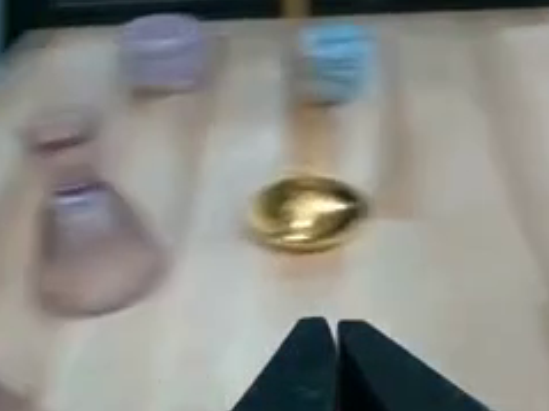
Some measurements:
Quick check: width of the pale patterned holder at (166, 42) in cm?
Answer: I'd say 6.3 cm.
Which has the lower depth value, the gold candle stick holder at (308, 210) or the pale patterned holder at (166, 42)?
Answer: It's the gold candle stick holder.
